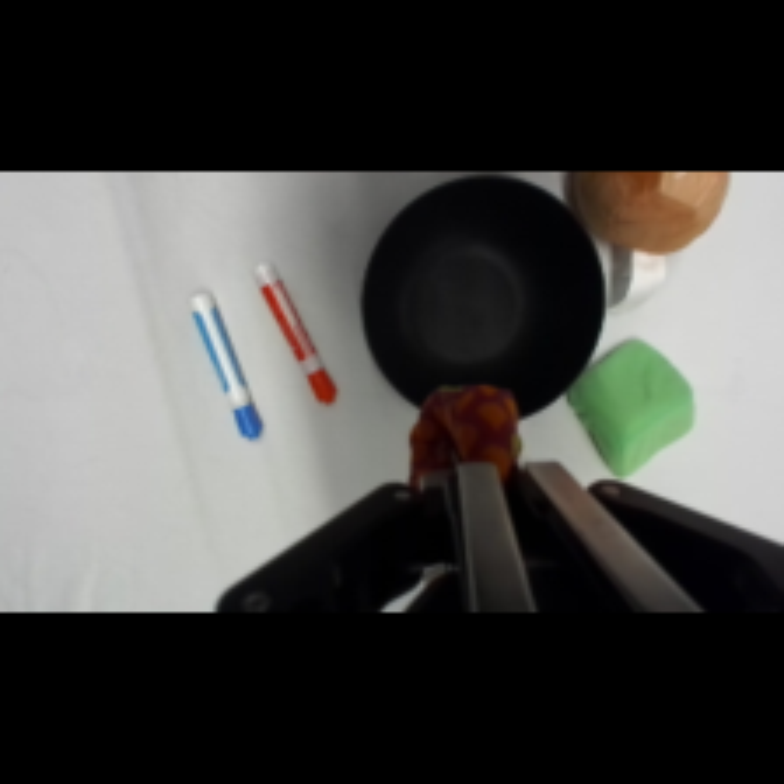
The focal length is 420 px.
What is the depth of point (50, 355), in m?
0.350
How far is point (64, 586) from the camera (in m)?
0.380
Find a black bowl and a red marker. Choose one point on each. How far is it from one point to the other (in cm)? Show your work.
Black bowl: at (495, 281), depth ≈ 36.0 cm
Red marker: at (274, 288), depth ≈ 34.0 cm
Gap across the image ≈ 18.2 cm
Depth gap = 36.0 - 34.0 = 2.0 cm
Distance = √(gap across the image² + depth gap²) = √(18.2² + 2.0²) = 18.3 cm
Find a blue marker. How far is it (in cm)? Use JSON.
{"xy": [211, 323], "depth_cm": 34.1}
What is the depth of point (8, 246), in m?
0.337
